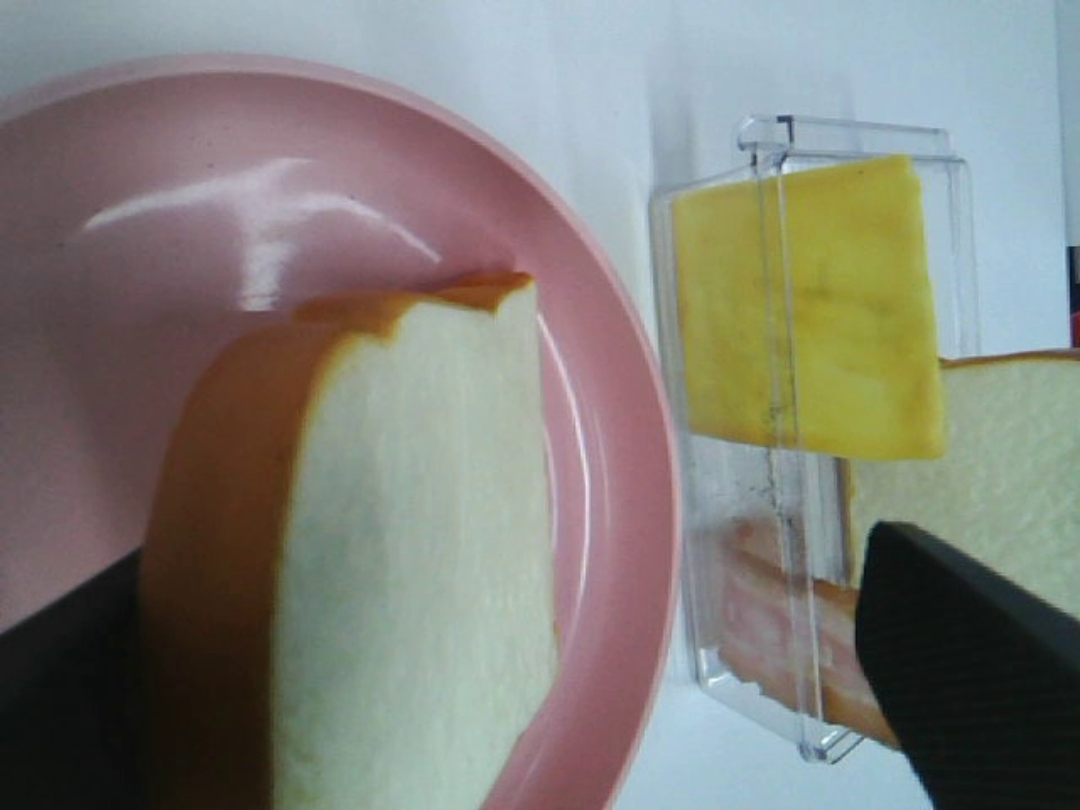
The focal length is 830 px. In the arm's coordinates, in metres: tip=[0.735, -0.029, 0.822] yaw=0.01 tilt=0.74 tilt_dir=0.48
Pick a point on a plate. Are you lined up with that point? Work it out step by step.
Plate: pixel (186, 194)
Where the gripper would land, going straight down: (286, 491)
Error right in the picture: about -0.022 m
Error up in the picture: about 0.062 m
Picture right, in the arm's axes = (cos(yaw), sin(yaw)) = (cos(0.01), sin(0.01)) = (1.000, 0.010)
Picture up, in the arm's axes = (-sin(yaw), cos(yaw)) = (-0.010, 1.000)
Move = error right * picture right + error up * picture up = -0.022 * (1.000, 0.010) + 0.062 * (-0.010, 1.000) = (-0.023, 0.062) m
New position = tip + move = (0.735, -0.029) + (-0.023, 0.062) = (0.712, 0.033) m
Length of the move = sqrt((-0.023)^2 + 0.062^2) = 0.066 m
Lined up (within 0.02 m)? 0.066 >= 0.02, so no
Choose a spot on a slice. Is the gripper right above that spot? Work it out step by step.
Slice: pixel (999, 498)
Where the gripper would land, going straight down: (286, 491)
Error right in the picture: about 0.248 m
Error up in the picture: about -0.022 m
Picture right, in the arm's axes = (cos(yaw), sin(yaw)) = (cos(0.01), sin(0.01)) = (1.000, 0.010)
Picture up, in the arm's axes = (-sin(yaw), cos(yaw)) = (-0.010, 1.000)
Move = error right * picture right + error up * picture up = 0.248 * (1.000, 0.010) + (-0.022) * (-0.010, 1.000) = (0.248, -0.020) m
New position = tip + move = (0.735, -0.029) + (0.248, -0.020) = (0.983, -0.049) m
Length of the move = sqrt(0.248^2 + (-0.020)^2) = 0.249 m
Lined up (within 0.02 m)? 0.249 >= 0.02, so no
